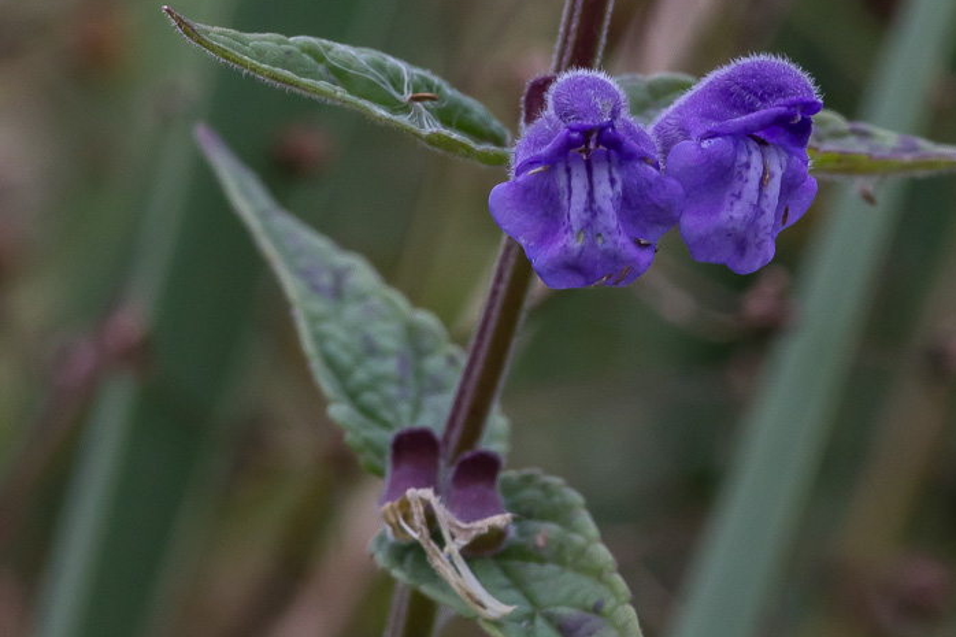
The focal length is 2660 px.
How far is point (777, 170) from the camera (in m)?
0.110
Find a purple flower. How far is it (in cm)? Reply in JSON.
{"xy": [741, 158], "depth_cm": 11.2}
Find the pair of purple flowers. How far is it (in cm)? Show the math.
Pixel: (659, 173)
Endpoints: (493, 215), (808, 134)
Apparent size = sqrt((808 - 493)**2 + (215 - 134)**2) = 325 px
Actual size ~ 1.3 cm
Distance from the camera = focal length * actual size / apparent size = 2660 * 1.3 / 325 = 10.6 cm
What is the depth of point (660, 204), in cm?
11.0
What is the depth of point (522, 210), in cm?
10.7
